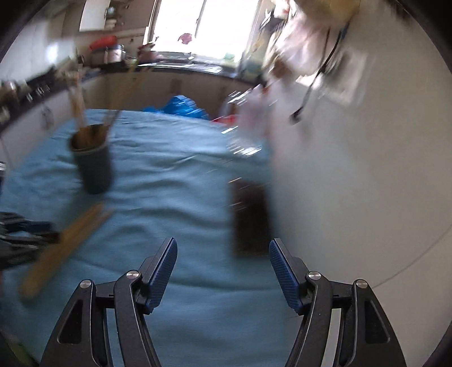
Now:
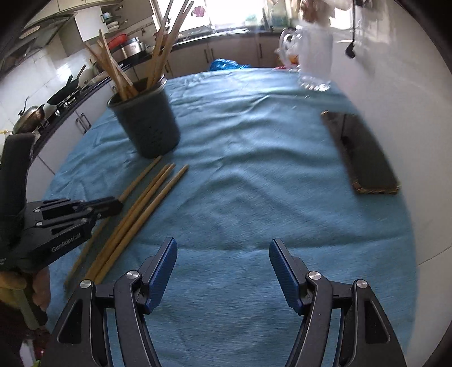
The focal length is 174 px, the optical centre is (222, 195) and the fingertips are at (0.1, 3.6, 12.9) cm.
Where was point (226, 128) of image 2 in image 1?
[148, 182]
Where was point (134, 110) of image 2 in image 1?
[83, 158]
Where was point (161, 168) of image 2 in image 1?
[95, 206]
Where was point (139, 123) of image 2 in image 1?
[85, 167]
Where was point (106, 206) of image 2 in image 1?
[51, 236]
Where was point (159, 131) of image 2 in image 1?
[99, 176]
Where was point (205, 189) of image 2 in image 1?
[121, 230]
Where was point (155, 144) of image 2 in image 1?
[95, 184]
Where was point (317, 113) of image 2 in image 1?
[229, 180]
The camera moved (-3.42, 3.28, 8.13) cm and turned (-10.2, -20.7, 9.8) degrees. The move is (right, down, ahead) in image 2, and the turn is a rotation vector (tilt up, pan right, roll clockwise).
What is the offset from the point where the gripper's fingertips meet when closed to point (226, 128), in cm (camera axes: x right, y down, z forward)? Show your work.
Same point in image 1: (148, 182)
Lens distortion: too large to triangulate
Depth by eye ~ 24.2 cm
Right of the camera ~ 0.6 cm
Down from the camera ~ -9.8 cm
From the fingertips = (right, down, depth) - fingertips = (0.6, -9.8, 24.2) - (0.1, 3.6, 12.9) = (0.5, -13.4, 11.3) cm
Would closing now pinch that exact spot? no
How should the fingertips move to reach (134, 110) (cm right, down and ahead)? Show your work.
Same point in image 1: (83, 158)
Lens distortion: too large to triangulate
Depth by eye ~ 16.4 cm
Right of the camera ~ -10.2 cm
Down from the camera ~ -9.8 cm
From the fingertips = (right, down, depth) - fingertips = (-10.2, -9.8, 16.4) - (0.1, 3.6, 12.9) = (-10.3, -13.4, 3.5) cm
Would closing now pinch that exact spot? no
